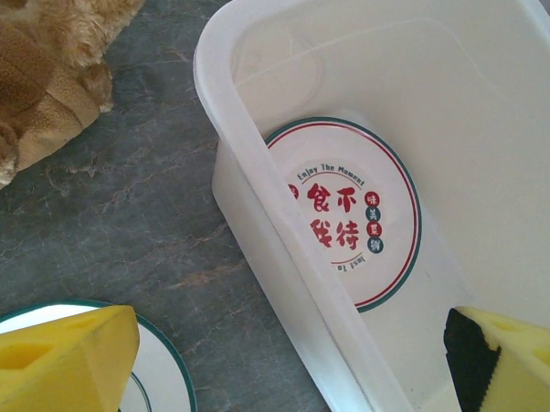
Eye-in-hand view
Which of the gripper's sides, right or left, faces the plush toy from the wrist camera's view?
left
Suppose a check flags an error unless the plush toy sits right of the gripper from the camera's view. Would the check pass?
no
